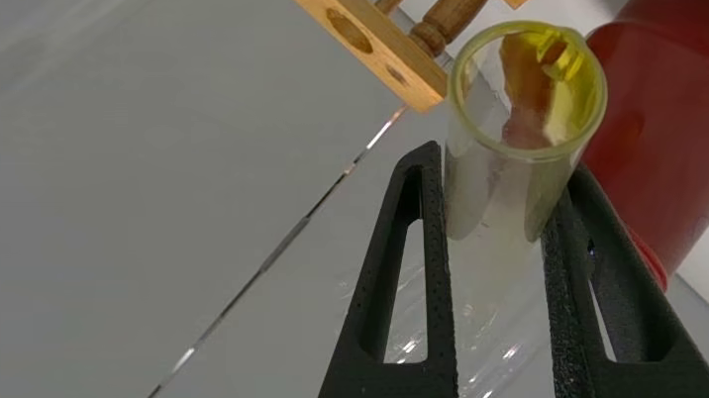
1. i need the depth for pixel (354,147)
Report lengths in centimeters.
44.0
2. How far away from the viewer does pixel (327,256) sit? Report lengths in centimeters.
44.1
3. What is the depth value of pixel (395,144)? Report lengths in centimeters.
44.3
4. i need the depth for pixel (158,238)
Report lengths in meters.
0.428
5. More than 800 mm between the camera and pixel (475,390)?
no
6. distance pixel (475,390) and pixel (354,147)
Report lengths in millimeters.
196
